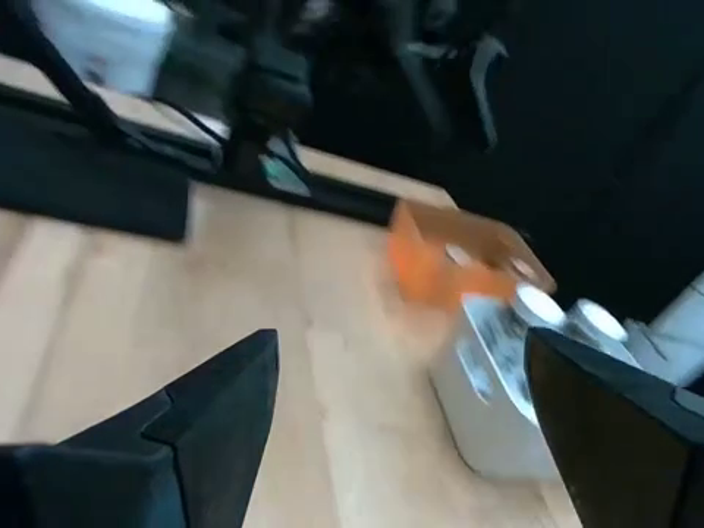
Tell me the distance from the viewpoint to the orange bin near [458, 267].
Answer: It's roughly 53.4 cm from the lens.
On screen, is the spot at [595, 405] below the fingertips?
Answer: Yes.
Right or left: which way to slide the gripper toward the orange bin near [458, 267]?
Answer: From what I can see, right.
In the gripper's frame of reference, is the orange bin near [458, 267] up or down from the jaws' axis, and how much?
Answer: The gripper should go 13.3 cm down.
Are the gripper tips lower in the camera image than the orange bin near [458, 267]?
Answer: Yes.
